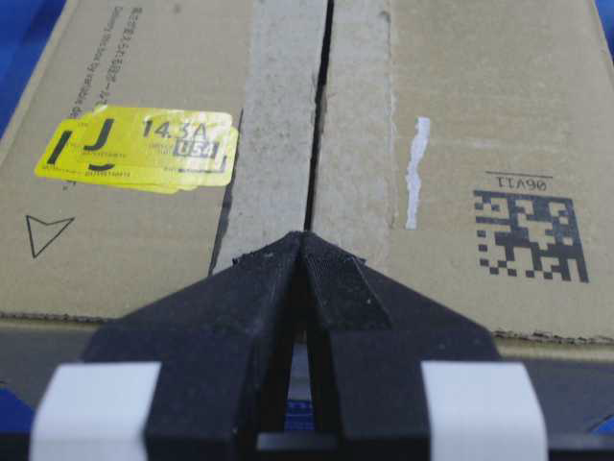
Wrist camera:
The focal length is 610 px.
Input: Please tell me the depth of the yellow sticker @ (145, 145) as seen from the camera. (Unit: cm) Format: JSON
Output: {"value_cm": 19.8}
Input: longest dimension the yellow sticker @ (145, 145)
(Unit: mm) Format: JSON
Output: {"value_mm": 61}
